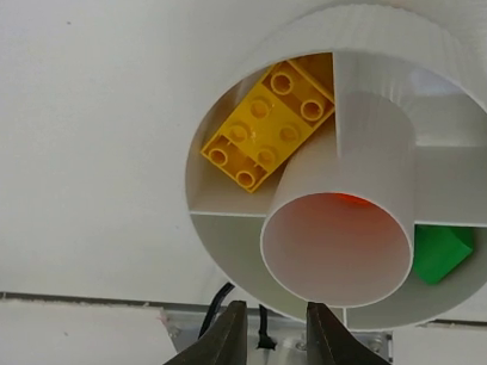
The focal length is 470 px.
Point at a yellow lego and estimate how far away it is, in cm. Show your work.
Position in the image: (290, 101)
Opposite edges: (252, 89), (303, 141)
Apparent span = √((303 − 252)² + (141 − 89)²) = 73 px
Real span ≈ 3.1 cm
Depth = focal length × real span ÷ apparent span = 470 × 3.1 ÷ 73 = 20.0 cm
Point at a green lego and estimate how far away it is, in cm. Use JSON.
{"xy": [441, 247], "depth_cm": 23.2}
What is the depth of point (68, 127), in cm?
32.5
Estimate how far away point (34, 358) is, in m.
0.53
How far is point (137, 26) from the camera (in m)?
0.27
